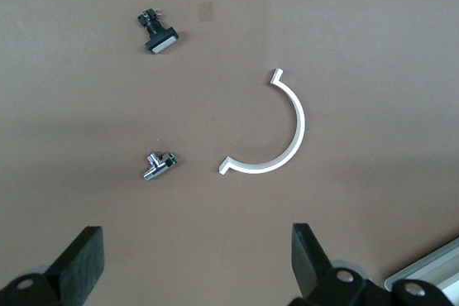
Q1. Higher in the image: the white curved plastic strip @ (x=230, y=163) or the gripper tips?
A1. The white curved plastic strip @ (x=230, y=163)

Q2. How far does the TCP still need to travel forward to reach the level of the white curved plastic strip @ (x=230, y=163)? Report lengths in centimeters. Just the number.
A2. 35.5

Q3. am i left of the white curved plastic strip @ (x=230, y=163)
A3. Yes

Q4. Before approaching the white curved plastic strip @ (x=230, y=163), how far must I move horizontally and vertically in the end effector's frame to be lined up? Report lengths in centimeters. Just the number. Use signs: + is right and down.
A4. (2.8, 5.4)

